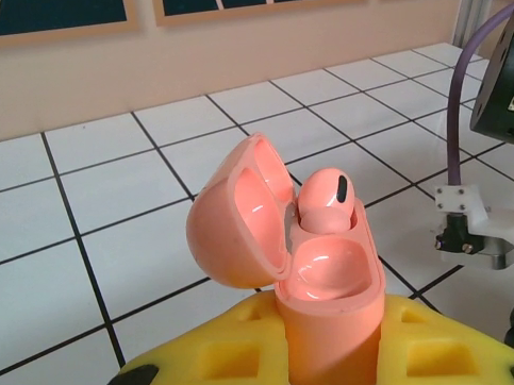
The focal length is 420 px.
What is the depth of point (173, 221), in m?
0.373
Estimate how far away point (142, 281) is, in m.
0.318
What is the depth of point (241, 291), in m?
0.314
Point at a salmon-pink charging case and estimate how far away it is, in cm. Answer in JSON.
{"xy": [248, 241], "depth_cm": 6.9}
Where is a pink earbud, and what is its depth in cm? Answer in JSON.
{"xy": [326, 201], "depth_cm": 10.5}
